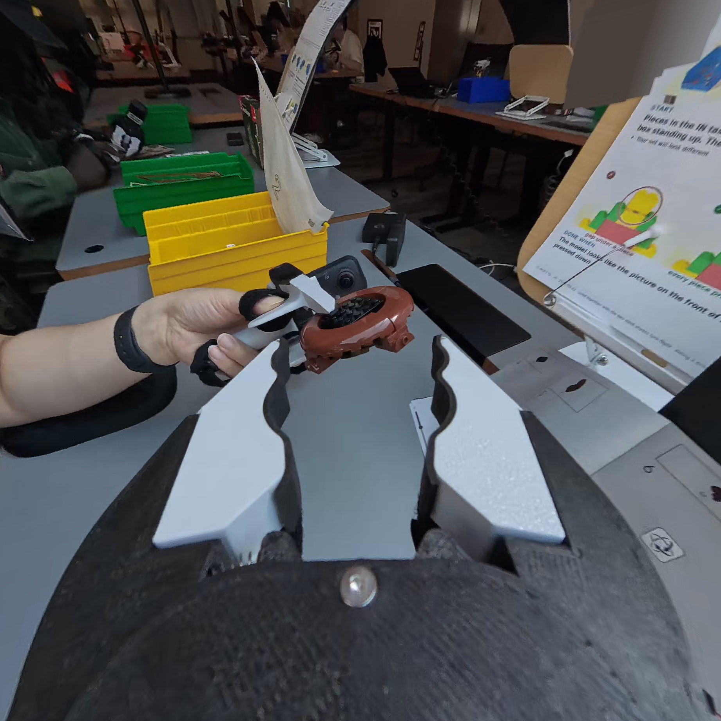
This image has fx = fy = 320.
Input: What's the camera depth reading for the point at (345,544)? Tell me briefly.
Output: About 11.5 inches.
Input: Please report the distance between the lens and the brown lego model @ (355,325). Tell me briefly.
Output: 7.2 inches or so.
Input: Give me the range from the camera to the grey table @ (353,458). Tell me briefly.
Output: Close to 13.9 inches.
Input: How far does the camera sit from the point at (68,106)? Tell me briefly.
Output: Roughly 44.0 inches from the viewpoint.
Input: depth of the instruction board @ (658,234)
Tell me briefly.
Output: About 10.1 inches.
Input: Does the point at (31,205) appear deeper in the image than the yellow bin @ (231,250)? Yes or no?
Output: Yes
